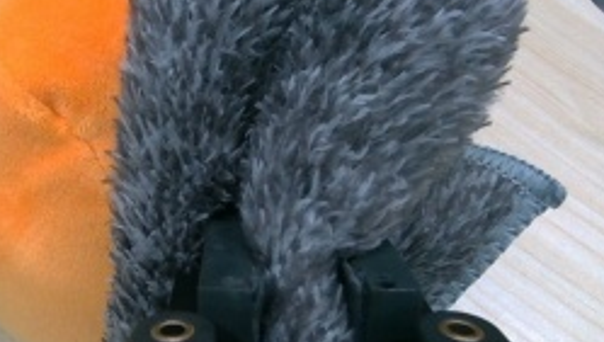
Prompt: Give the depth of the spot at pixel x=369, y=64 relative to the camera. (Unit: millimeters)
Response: 81 millimeters

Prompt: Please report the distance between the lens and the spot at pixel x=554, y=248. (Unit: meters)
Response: 0.226 meters

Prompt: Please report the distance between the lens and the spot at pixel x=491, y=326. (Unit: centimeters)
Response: 7.4 centimeters

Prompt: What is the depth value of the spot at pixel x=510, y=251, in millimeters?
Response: 222 millimeters

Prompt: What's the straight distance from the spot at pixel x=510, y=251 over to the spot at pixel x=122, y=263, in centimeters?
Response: 17.7 centimeters

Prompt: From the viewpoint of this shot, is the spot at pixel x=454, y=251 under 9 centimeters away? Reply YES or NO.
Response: NO

